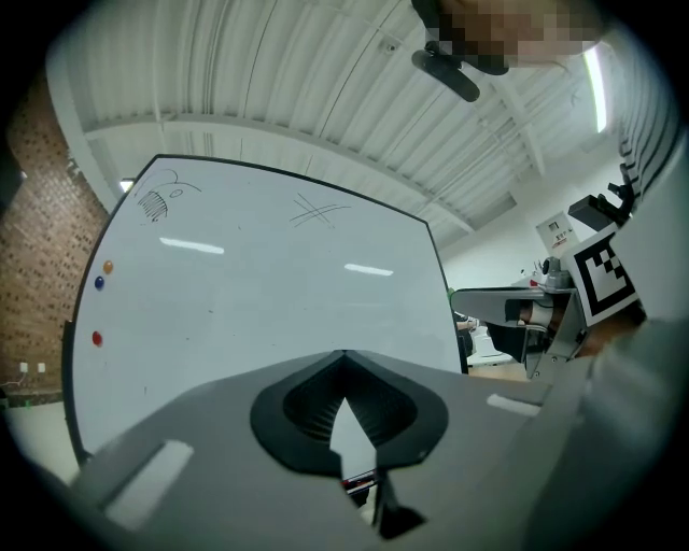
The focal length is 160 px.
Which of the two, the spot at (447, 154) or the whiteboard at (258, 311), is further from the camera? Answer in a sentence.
Comparing the whiteboard at (258, 311) and the spot at (447, 154), the more distant object is the spot at (447, 154).
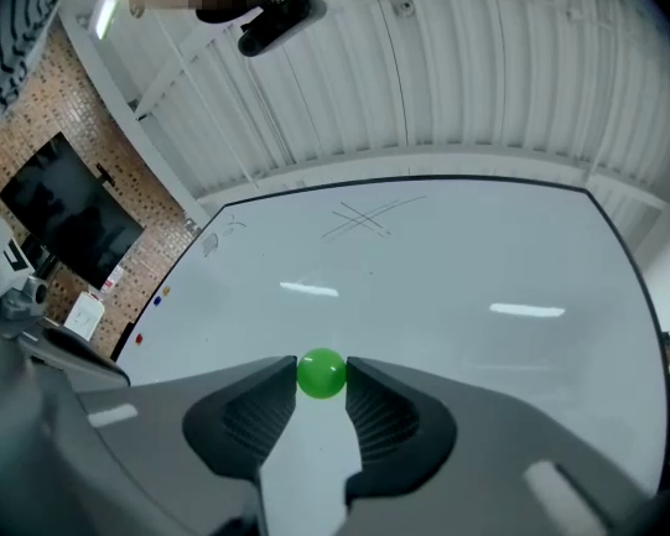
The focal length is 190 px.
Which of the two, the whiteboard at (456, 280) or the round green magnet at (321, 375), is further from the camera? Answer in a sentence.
Comparing the round green magnet at (321, 375) and the whiteboard at (456, 280), the more distant object is the whiteboard.
